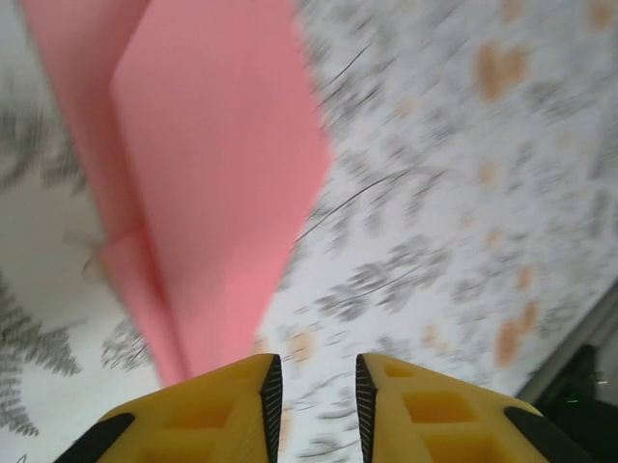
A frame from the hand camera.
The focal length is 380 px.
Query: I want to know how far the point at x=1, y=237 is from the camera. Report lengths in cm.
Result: ~10.3 centimeters
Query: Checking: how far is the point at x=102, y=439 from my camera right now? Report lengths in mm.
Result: ~56 millimeters
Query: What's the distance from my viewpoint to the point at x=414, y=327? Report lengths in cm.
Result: ~22.0 centimeters
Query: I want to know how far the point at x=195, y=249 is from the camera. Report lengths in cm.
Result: ~13.7 centimeters
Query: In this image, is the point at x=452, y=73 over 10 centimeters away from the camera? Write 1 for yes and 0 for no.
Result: 1
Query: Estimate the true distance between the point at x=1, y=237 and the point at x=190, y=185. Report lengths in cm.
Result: ~5.6 centimeters
